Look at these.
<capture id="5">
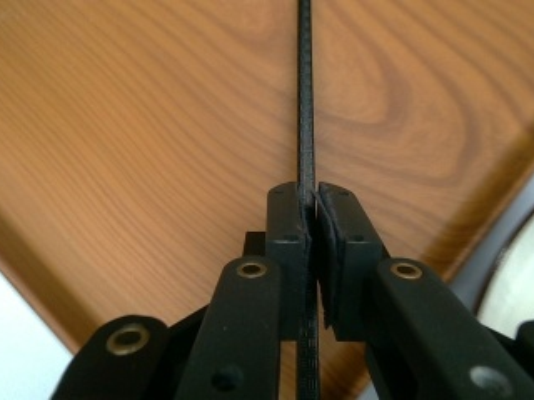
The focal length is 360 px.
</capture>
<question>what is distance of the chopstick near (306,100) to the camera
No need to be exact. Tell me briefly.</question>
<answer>Roughly 0.12 m.</answer>
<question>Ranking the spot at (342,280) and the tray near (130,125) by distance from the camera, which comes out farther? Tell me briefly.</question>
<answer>Farther: the tray near (130,125)</answer>
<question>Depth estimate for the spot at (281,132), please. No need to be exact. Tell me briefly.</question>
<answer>About 0.13 m from the camera.</answer>
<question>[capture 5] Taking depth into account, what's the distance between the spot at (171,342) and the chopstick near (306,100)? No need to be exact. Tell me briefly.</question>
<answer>0.09 m</answer>
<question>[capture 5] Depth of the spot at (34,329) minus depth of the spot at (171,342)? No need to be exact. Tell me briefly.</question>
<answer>About 0.06 m.</answer>
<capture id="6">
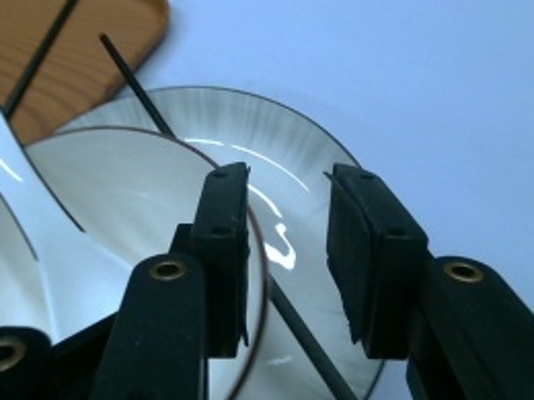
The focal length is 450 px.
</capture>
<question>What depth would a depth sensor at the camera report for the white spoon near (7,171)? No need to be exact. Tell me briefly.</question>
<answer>It's 0.15 m away.</answer>
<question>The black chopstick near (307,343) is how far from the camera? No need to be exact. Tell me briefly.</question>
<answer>About 0.18 m from the camera.</answer>
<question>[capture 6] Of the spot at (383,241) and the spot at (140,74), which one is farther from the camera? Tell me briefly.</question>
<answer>I'd go with the spot at (140,74).</answer>
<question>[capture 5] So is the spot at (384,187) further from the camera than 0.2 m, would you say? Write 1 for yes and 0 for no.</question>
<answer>0</answer>
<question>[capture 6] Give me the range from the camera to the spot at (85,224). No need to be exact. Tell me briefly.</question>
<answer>I'd estimate 0.18 m.</answer>
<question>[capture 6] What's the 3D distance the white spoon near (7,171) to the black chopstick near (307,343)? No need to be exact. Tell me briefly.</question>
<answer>It comes to 0.13 m.</answer>
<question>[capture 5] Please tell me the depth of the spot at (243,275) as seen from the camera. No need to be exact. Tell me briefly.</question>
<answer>I'd estimate 0.07 m.</answer>
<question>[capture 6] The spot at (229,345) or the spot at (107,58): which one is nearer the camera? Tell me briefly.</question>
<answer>The spot at (229,345) is nearer the lens.</answer>
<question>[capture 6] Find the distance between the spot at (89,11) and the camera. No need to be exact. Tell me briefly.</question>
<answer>Close to 0.29 m.</answer>
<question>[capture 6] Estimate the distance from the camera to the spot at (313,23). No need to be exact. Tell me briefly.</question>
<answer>It's about 0.29 m away.</answer>
